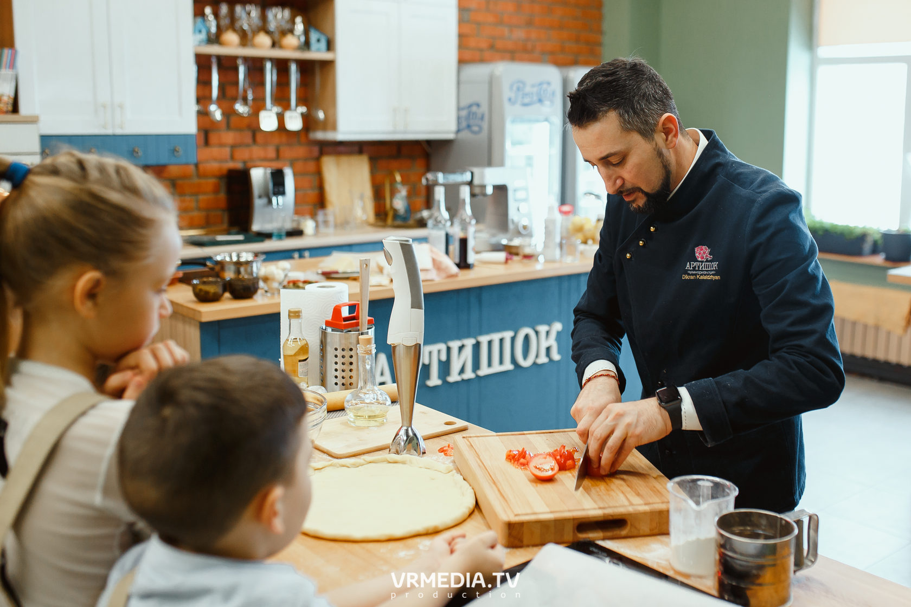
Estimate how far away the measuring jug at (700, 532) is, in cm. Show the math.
Opposite edges: (702, 475), (702, 576)
Real size ≈ 14.0 cm
Apparent size = 576 - 475 = 101 px
Focal length ≈ 820 px
Distance = focal length · real size / apparent size = 820 · 14.0 / 101 = 113.7 cm
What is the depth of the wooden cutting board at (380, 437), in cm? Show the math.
Opposite edges: (316, 447), (458, 419)
Real size ≈ 30.5 cm
Apparent size = √((458 - 316)² + (447 - 419)²) = 145 px
Distance = focal length · real size / apparent size = 820 · 30.5 / 145 = 172.5 cm
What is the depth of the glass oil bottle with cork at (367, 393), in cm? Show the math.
Opposite edges: (368, 258), (350, 424)
Real size ≈ 35.8 cm
Apparent size = √((368 - 350)² + (424 - 258)²) = 167 px
Distance = focal length · real size / apparent size = 820 · 35.8 / 167 = 175.8 cm
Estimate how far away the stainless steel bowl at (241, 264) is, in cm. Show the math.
Opposite edges: (213, 259), (264, 255)
Real size ≈ 19.2 cm
Apparent size = √((264 - 213)² + (259 - 255)²) = 51 px
Distance = focal length · real size / apparent size = 820 · 19.2 / 51 = 308.7 cm
